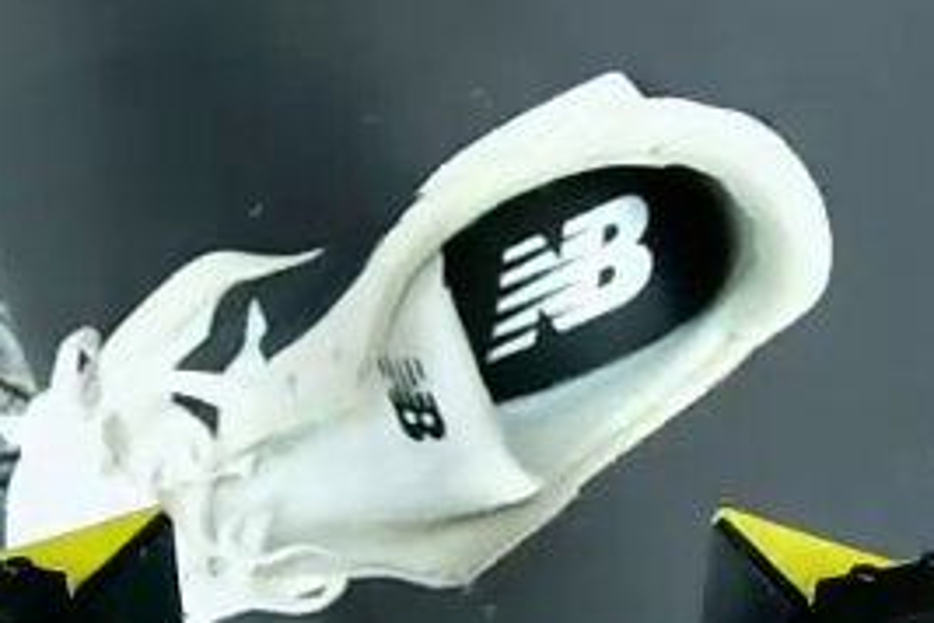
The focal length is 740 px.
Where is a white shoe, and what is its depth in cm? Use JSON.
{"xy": [337, 418], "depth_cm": 16.7}
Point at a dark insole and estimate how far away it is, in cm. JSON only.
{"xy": [599, 260], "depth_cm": 21.6}
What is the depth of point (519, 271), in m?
0.218
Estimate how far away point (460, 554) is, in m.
0.159
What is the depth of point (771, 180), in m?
0.152
